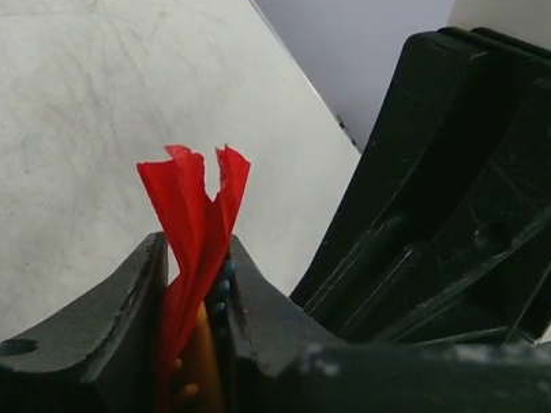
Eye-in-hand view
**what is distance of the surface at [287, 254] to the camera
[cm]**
53.4 centimeters.

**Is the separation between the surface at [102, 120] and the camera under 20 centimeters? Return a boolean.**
False

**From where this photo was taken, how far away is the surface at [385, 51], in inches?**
27.4 inches.

